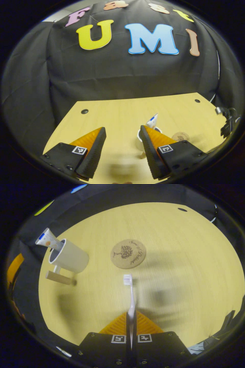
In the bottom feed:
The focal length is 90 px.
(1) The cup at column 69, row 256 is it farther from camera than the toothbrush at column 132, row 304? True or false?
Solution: true
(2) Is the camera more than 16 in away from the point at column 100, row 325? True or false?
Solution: false
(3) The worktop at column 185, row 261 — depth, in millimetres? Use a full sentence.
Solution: The distance between the lens and the worktop at column 185, row 261 is 158 mm.
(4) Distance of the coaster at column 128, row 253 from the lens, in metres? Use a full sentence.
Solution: The distance from the camera to the coaster at column 128, row 253 is 0.205 m.
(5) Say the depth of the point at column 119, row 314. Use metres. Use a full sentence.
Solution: Looking through the camera, the point at column 119, row 314 is about 0.173 m away.
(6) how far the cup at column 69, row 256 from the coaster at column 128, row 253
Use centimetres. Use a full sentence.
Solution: The straight-line distance between the cup at column 69, row 256 and the coaster at column 128, row 253 is 14.8 cm.
